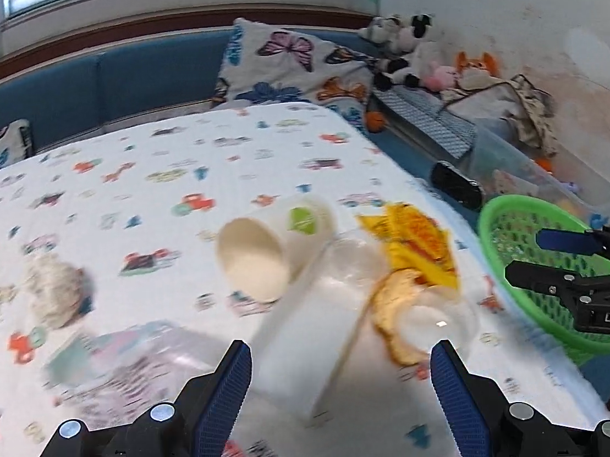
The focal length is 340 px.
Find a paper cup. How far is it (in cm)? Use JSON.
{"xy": [264, 249], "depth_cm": 26.5}
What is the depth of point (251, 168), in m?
0.396
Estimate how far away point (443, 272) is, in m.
0.276
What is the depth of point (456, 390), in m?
0.091
